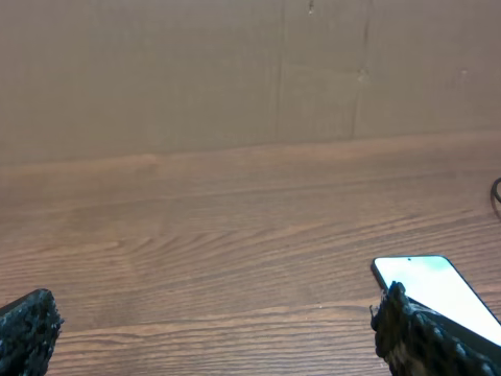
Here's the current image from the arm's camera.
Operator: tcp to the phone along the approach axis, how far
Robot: Still 16.6cm.
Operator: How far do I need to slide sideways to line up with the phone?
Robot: From here, 19.5cm to the right.
